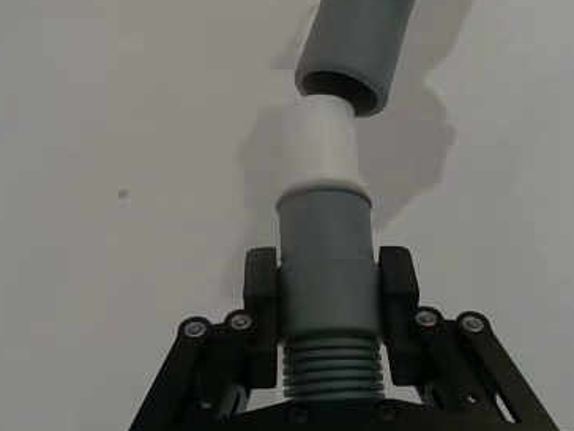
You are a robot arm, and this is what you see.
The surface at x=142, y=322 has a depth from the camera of 10.1 inches.
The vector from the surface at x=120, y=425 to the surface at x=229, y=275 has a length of 2.8 inches.
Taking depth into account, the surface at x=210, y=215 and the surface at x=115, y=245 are 1.7 inches apart.
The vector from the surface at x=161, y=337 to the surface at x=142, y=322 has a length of 0.4 inches.
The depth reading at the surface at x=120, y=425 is 9.4 inches.
